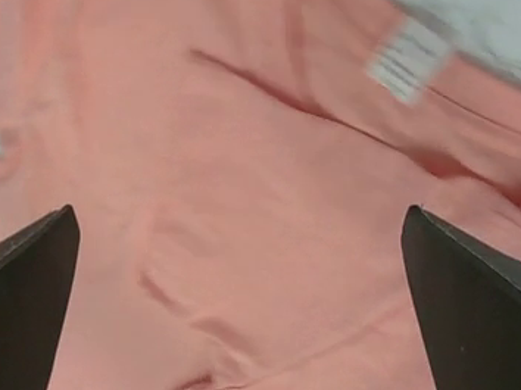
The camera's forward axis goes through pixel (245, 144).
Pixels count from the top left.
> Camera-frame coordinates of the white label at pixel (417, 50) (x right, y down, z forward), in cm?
(7.4, -4.0, 24.8)
